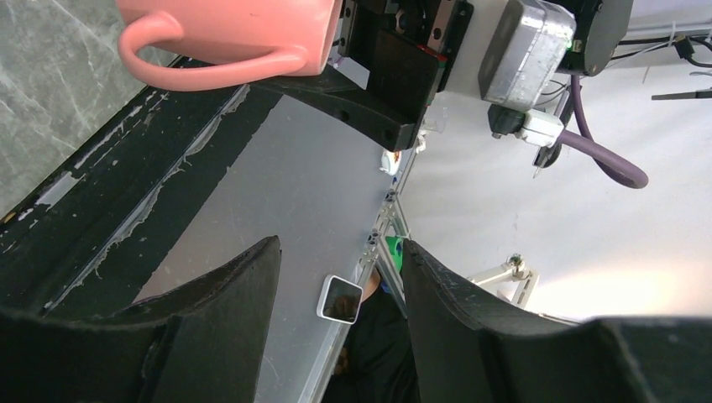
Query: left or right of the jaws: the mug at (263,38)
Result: left
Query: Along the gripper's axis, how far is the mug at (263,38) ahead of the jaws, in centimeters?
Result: 9.7
